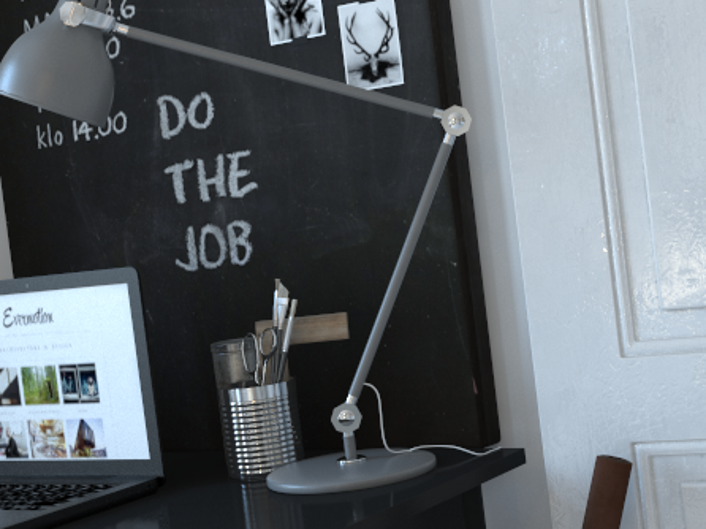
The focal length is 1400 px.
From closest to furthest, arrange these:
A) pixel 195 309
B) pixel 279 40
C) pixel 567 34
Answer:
1. pixel 567 34
2. pixel 279 40
3. pixel 195 309

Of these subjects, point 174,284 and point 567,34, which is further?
point 174,284

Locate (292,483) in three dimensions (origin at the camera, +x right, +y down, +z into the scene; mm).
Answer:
(-77, 283, 1832)

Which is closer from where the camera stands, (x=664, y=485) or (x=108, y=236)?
(x=664, y=485)

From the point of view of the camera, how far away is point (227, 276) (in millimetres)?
2309

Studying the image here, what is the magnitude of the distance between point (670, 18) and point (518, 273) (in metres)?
0.48

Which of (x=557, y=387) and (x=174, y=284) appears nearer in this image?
(x=557, y=387)

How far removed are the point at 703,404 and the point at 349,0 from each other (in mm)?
814

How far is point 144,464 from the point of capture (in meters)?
2.00

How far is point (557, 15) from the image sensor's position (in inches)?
70.8

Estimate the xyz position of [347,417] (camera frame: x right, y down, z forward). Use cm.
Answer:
(-1, 20, 189)

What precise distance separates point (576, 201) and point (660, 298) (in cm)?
17

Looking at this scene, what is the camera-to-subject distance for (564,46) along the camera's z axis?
1.80m

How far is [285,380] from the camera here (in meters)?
2.05

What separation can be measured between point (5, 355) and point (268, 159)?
19.4 inches

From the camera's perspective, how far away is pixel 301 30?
2.17 meters

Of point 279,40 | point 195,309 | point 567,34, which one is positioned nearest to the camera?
point 567,34

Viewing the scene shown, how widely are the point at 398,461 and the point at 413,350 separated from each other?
28 cm

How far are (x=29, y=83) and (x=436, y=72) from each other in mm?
573

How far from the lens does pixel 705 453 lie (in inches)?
69.5

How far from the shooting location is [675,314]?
1768mm

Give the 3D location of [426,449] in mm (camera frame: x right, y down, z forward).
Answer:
(112, 278, 2116)

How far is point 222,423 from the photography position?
212 centimetres
